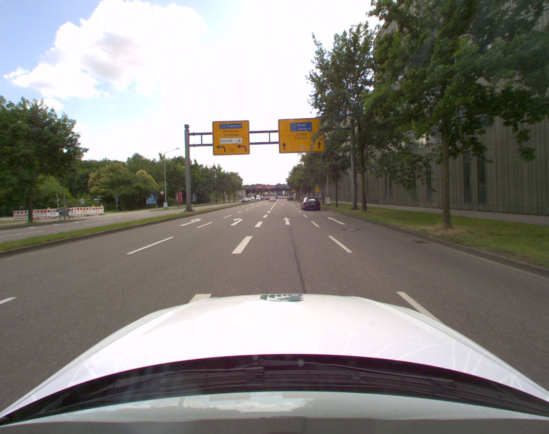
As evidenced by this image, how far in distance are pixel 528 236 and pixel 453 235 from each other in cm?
203

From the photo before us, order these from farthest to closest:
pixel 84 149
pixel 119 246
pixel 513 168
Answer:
pixel 84 149 > pixel 513 168 > pixel 119 246

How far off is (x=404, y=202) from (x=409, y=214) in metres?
12.6

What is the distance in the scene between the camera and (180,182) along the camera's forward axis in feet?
166

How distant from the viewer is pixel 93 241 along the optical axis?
9286 millimetres

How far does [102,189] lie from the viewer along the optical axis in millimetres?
44937

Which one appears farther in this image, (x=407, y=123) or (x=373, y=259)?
(x=407, y=123)

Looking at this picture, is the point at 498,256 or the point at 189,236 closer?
the point at 498,256

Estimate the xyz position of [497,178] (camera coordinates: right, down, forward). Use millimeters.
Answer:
(13466, -2288, 15500)

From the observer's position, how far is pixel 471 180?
1797 centimetres

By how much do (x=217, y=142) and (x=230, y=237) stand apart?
1523cm

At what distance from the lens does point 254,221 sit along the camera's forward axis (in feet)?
52.0

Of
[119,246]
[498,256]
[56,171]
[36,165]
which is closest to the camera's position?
[498,256]

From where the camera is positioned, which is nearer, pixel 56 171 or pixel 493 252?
pixel 493 252

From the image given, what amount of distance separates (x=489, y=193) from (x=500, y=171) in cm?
154

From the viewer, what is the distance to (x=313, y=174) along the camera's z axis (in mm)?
41026

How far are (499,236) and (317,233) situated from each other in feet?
18.8

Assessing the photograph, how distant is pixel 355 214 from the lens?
17802mm

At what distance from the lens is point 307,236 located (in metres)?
9.93

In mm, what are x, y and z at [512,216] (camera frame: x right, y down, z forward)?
(11935, -45, 13057)

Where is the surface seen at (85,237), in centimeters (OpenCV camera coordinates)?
(-690, 73, 983)

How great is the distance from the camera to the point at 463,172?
60.9 ft

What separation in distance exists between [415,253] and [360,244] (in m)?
1.65
